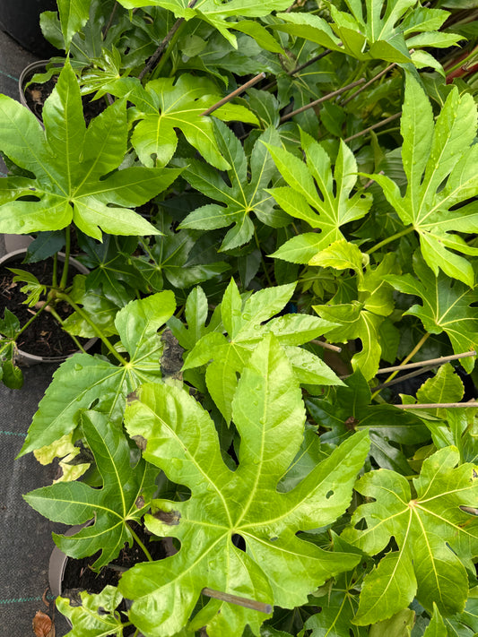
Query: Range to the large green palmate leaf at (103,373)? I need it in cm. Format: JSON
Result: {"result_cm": 66.2}
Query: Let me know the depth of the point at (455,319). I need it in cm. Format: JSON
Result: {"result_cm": 77.1}
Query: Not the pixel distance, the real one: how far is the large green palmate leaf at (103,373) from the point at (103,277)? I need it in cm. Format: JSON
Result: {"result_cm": 19.3}
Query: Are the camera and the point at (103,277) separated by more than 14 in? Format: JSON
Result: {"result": true}
